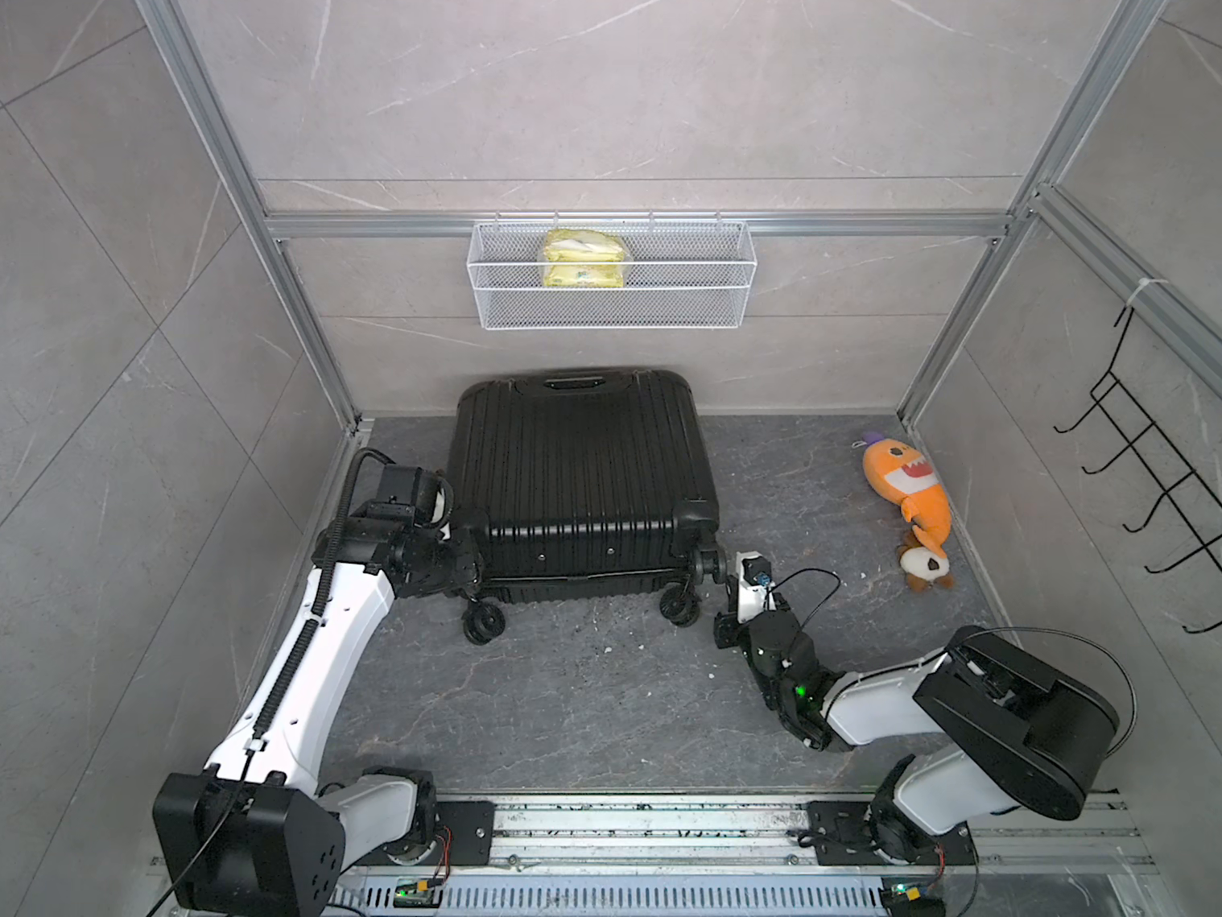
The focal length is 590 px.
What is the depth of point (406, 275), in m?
1.020
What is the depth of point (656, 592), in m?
0.945
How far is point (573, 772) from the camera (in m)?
0.804
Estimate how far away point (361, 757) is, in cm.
81.7
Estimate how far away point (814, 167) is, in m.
0.880
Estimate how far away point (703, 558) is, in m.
0.796
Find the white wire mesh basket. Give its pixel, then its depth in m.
(555, 274), 0.882 m
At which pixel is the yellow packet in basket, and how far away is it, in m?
(573, 257), 0.895 m
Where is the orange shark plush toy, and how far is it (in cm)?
(900, 473), 103.1 cm
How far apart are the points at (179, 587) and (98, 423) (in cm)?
25.4
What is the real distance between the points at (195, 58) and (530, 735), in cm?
100.6
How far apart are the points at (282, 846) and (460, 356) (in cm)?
90.3
